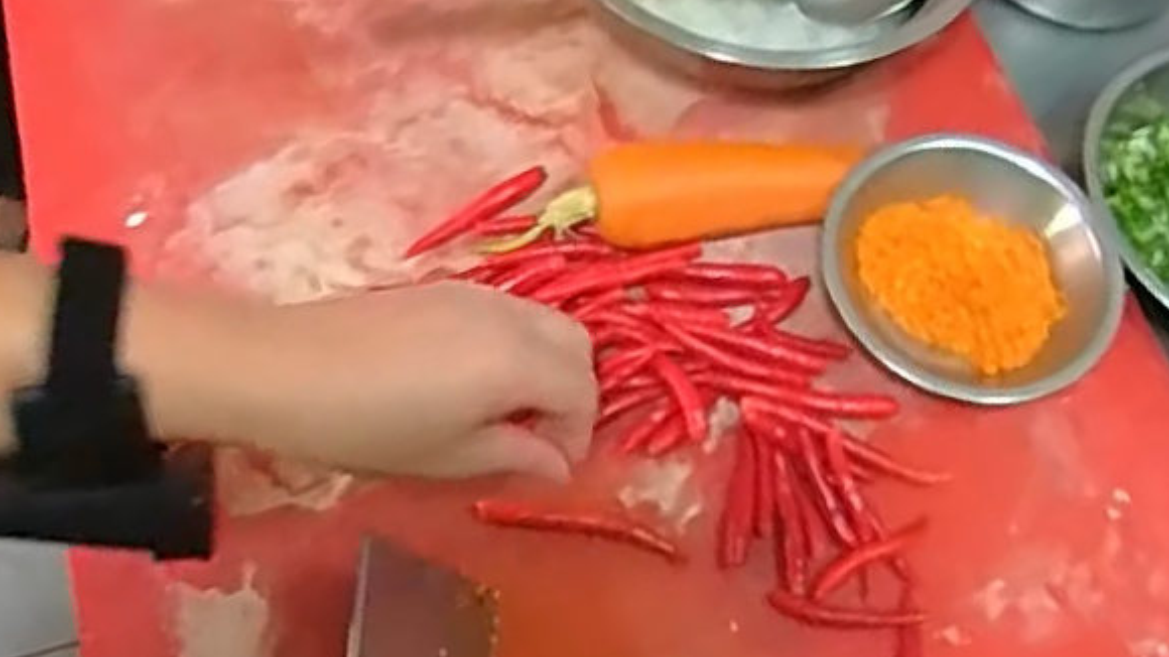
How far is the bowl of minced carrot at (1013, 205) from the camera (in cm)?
53.8
